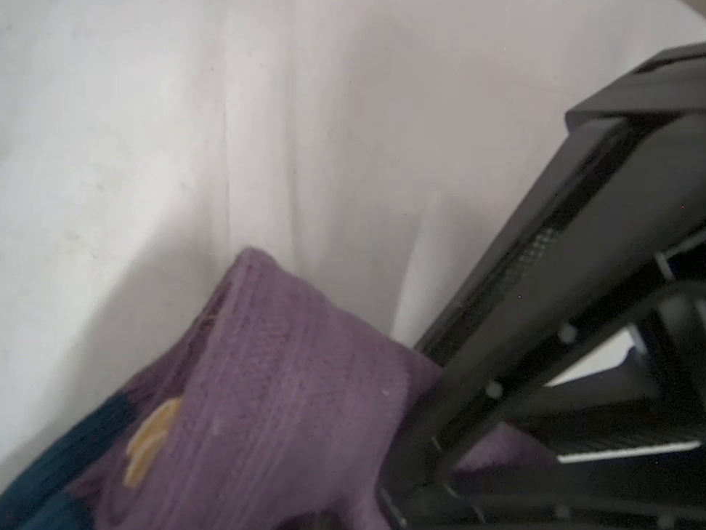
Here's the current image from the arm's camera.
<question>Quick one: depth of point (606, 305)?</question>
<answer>Roughly 7.4 centimetres.</answer>
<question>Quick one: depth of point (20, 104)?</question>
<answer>Roughly 10.0 centimetres.</answer>
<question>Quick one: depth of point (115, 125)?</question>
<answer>Roughly 10.7 centimetres.</answer>
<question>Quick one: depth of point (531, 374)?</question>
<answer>Roughly 8.1 centimetres.</answer>
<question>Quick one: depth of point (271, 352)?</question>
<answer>Roughly 8.3 centimetres.</answer>
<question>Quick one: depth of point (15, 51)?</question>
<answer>Roughly 10.2 centimetres.</answer>
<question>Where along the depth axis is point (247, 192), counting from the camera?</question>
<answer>Roughly 11.8 centimetres.</answer>
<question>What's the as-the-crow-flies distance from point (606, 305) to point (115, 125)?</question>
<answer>Roughly 10.3 centimetres.</answer>
